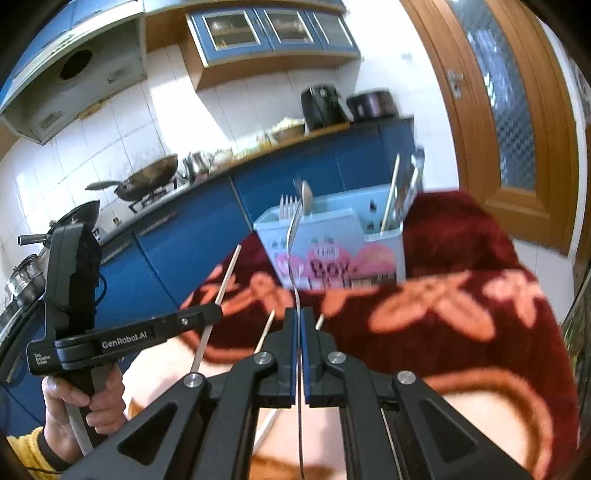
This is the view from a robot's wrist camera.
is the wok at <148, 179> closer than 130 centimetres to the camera yes
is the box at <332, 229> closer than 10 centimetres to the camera no
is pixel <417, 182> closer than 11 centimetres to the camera no
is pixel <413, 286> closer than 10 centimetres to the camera no
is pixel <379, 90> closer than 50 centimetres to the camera no
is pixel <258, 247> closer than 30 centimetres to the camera no
